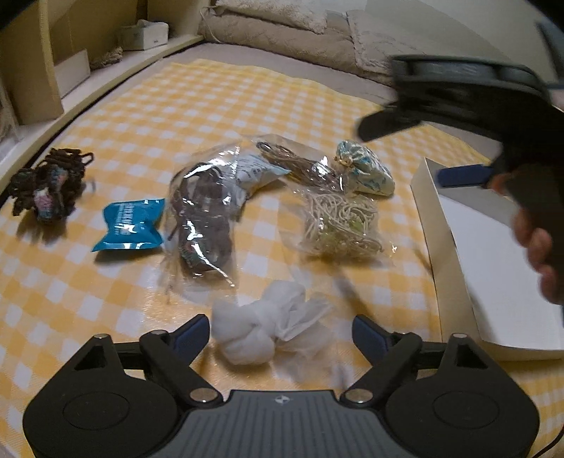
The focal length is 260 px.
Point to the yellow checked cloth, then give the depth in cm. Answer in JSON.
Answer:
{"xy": [197, 106], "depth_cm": 36.7}

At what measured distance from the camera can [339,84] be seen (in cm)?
59.7

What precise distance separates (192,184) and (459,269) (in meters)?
0.271

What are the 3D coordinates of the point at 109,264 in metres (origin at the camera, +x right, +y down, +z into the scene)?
(-0.147, 0.006, 0.189)

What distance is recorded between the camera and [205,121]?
34.3 cm

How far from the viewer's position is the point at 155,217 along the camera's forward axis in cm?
21.3

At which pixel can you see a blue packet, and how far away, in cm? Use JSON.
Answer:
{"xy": [130, 226], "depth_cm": 19.8}

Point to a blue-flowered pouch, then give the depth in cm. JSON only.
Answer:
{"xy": [367, 169], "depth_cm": 30.2}

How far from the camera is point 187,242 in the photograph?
0.202 meters

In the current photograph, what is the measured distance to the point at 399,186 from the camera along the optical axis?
35.8 cm

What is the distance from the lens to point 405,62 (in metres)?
0.095

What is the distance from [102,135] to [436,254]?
461 millimetres

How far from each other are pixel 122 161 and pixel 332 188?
25.0 cm

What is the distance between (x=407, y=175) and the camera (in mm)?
384

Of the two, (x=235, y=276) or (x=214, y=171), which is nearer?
(x=235, y=276)

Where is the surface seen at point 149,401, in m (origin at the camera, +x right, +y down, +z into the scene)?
(-0.034, 0.037, 0.053)

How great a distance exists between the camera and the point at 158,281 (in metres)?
0.192

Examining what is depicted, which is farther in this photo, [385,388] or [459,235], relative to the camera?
[459,235]

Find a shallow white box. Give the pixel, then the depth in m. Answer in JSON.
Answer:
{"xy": [494, 268], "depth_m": 0.296}

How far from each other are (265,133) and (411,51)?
80.0 centimetres

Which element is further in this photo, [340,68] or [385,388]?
[340,68]
